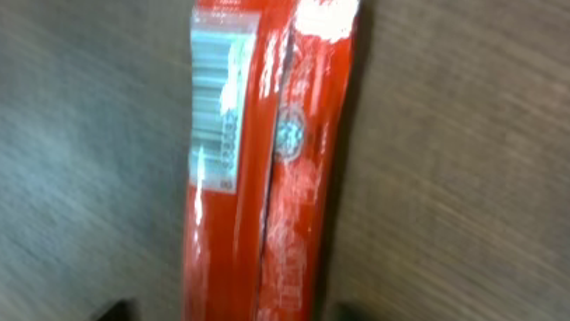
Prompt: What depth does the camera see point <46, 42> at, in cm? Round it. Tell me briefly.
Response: Along the camera's viewing axis, point <46, 42> is 11 centimeters out.

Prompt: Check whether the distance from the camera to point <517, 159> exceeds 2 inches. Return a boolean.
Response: true

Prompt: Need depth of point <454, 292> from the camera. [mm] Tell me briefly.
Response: From the lens, point <454, 292> is about 95 millimeters away.

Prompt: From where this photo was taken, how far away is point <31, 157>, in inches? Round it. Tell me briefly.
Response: The camera sees point <31, 157> at a depth of 5 inches.

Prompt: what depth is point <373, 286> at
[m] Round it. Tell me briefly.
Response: The distance between the lens and point <373, 286> is 0.10 meters.

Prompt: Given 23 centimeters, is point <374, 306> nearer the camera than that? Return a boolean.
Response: true

